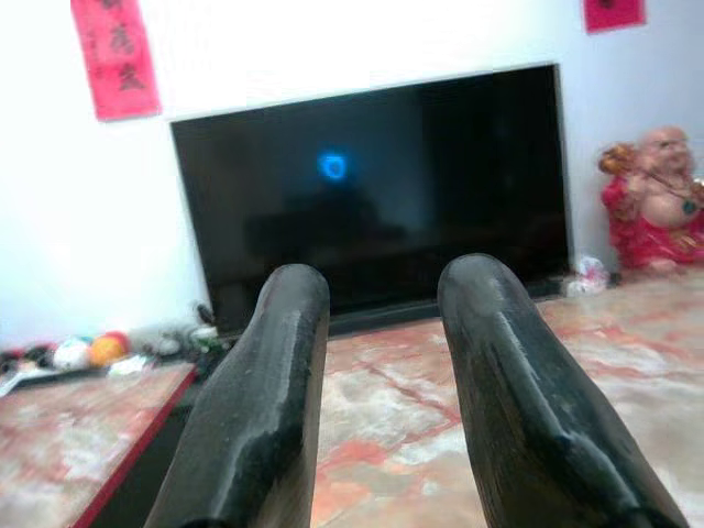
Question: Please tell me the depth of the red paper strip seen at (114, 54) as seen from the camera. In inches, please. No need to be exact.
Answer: 50 in

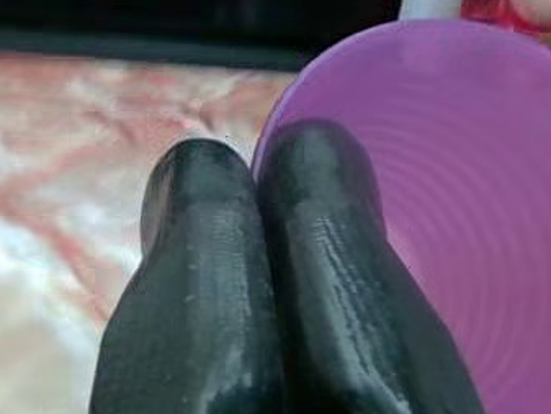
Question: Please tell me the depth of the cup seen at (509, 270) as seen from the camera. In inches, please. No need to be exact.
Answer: 6 in

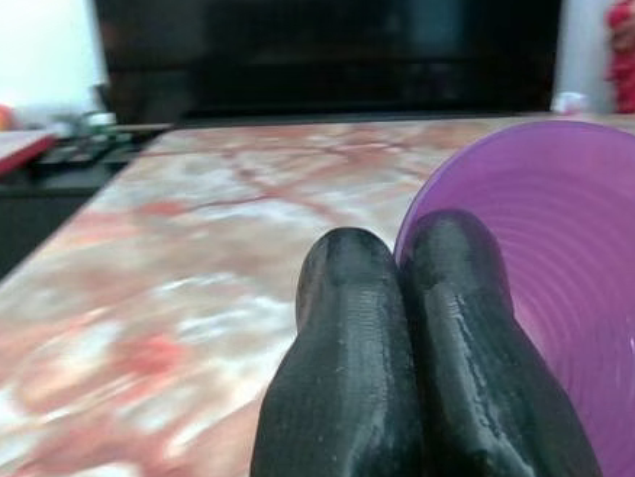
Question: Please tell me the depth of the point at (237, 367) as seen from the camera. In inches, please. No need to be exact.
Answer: 15 in

